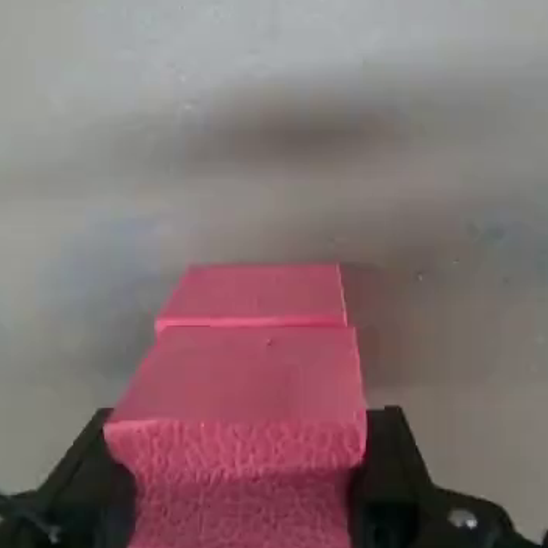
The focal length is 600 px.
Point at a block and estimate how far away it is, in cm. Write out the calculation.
Pixel: (217, 295)
Opposite edges: (170, 299), (343, 293)
Size in the image = √((343 - 170)² + (299 - 293)²) = 173 px
Actual size ≈ 6.1 cm
Depth = focal length × actual size / size in the image = 600 × 6.1 / 173 = 21.2 cm
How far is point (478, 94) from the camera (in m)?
0.232
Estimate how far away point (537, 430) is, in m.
0.265
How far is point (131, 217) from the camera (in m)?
0.245
